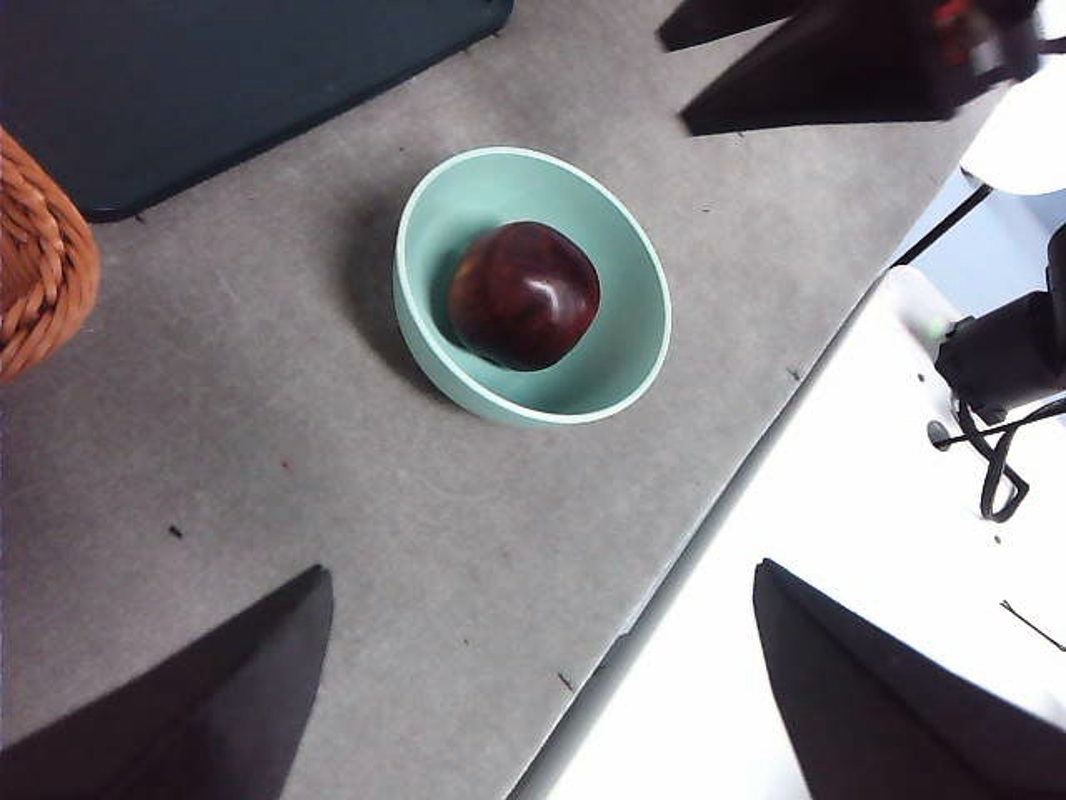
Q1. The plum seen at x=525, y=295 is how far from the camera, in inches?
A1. 11.7 inches.

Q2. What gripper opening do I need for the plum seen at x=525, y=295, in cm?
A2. 5.8 centimeters.

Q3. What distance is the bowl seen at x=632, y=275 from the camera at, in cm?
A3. 33.8 centimeters.

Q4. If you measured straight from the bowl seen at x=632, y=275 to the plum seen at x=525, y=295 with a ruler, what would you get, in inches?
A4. 2.5 inches.

